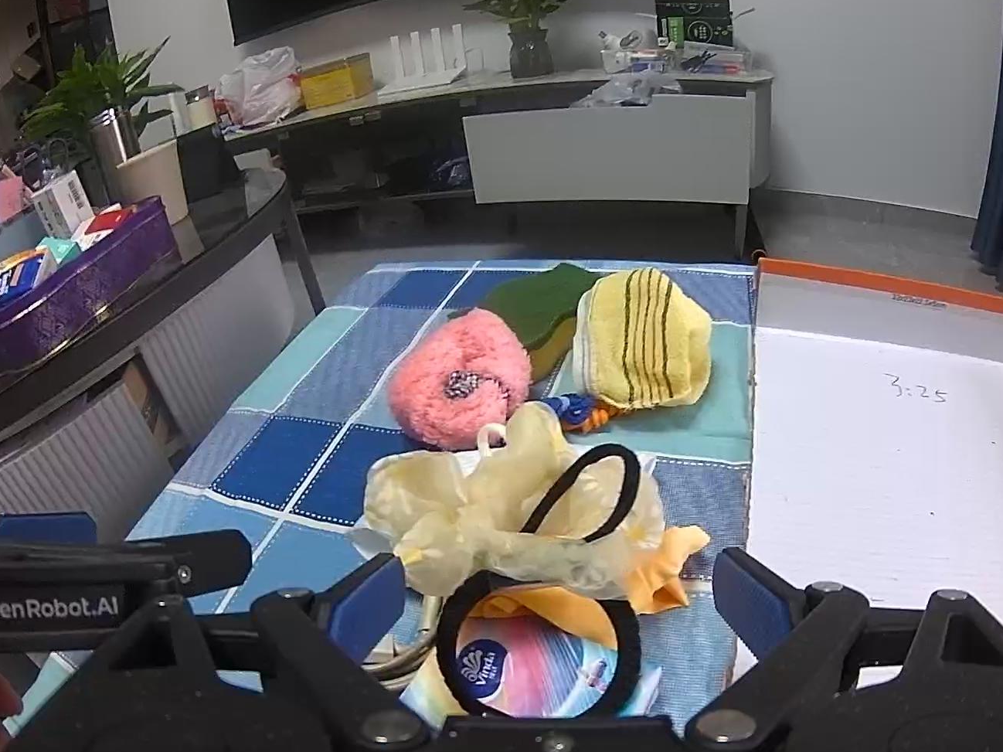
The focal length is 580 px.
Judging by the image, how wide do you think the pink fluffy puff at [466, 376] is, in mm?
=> Approximately 75 millimeters
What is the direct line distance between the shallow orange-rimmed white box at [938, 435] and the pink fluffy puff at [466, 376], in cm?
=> Approximately 25.3 centimeters
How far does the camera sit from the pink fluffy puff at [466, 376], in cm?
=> Approximately 28.3 centimeters
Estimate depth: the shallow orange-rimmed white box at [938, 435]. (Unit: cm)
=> Approximately 26.4 centimeters
